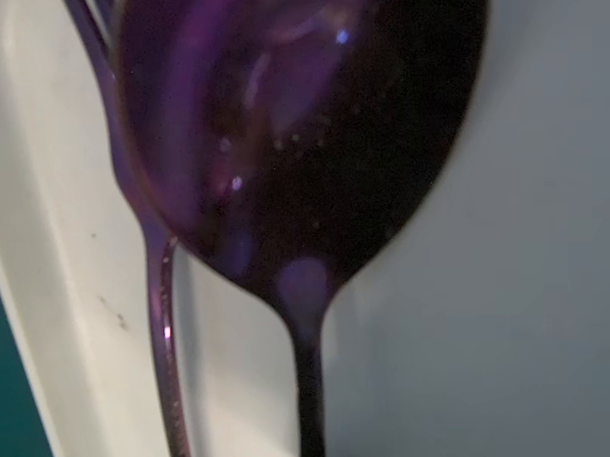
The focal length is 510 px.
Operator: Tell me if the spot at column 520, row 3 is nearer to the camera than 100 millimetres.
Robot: yes
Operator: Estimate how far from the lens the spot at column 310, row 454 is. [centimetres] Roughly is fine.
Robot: around 9 centimetres
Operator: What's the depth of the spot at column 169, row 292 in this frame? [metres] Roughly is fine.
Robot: around 0.09 metres
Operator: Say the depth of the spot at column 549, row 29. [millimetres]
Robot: around 57 millimetres
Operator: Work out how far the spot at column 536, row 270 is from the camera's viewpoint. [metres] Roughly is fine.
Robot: around 0.07 metres
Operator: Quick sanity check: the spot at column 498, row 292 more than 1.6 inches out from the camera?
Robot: yes
